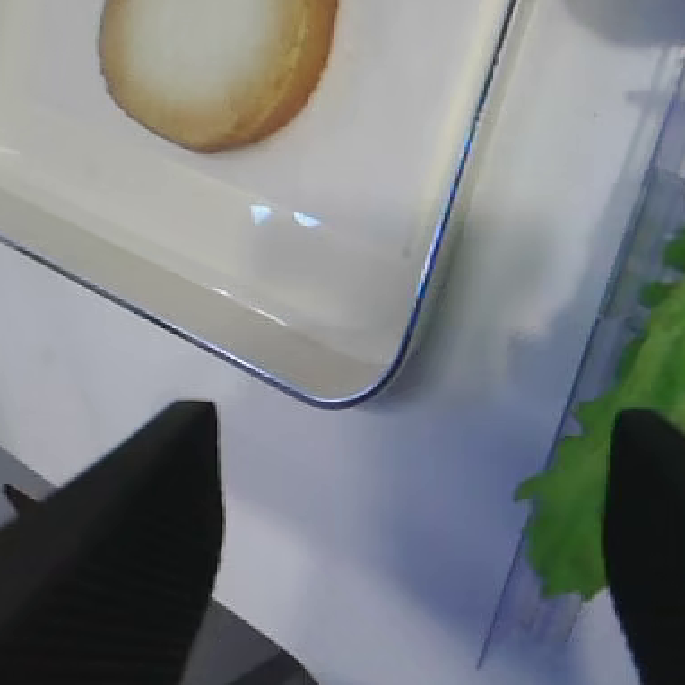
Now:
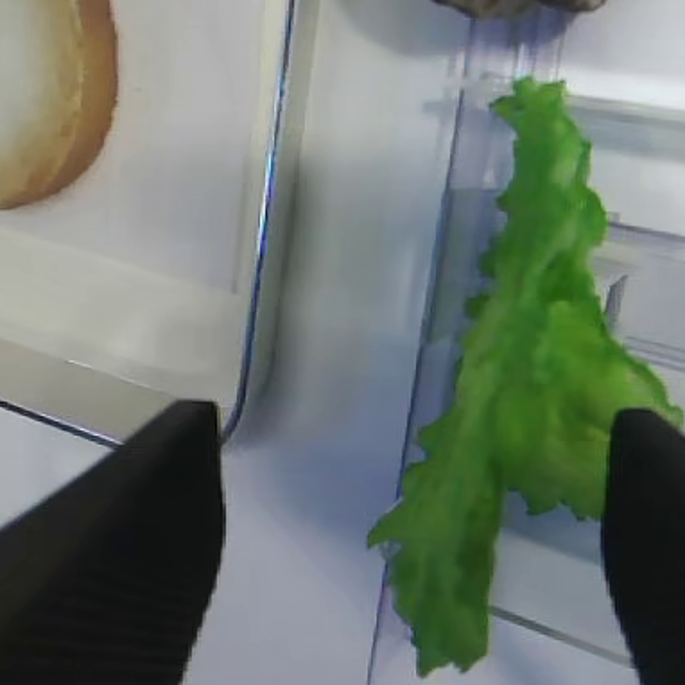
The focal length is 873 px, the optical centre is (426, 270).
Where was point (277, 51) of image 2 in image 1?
[489, 29]
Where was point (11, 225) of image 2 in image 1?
[208, 170]
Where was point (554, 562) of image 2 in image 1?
out of view
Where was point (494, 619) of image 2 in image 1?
hidden
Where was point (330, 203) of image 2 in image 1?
[517, 181]
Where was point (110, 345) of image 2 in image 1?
[280, 293]
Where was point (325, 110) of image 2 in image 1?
[526, 90]
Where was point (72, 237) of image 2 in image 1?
[262, 188]
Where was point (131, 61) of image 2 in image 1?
[347, 28]
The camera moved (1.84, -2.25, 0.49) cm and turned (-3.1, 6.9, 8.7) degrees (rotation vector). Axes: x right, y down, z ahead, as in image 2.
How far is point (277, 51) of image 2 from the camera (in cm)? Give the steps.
Same point in image 1: (489, 29)
Lens distortion: small
Corrected for the turn = (489, 29) rotated by (3.1, -6.9, -8.7) degrees = (343, -22)
Disparity in y = -22 - 51 = -73 px
Pixels from centre = -22 - 270 = -292 px
Depth = (focal length * move down - pixels from centre * move ahead) / disparity = (873 * (-2.25) - (-292) * 0.49) / (-73) = (-1964.25 - (-143.08)) / (-73) = -1821.17 / (-73) = 24.9 cm
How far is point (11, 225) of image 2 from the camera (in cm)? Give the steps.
Same point in image 1: (208, 170)
Lens distortion: small
Corrected for the turn = (208, 170) rotated by (3.1, -6.9, -8.7) degrees = (74, 161)
Disparity in y = 161 - 225 = -64 px
Pixels from centre = 161 - 270 = -109 px
Depth = (focal length * move down - pixels from centre * move ahead) / disparity = (873 * (-2.25) - (-109) * 0.49) / (-64) = (-1964.25 - (-53.41)) / (-64) = -1910.84 / (-64) = 29.9 cm
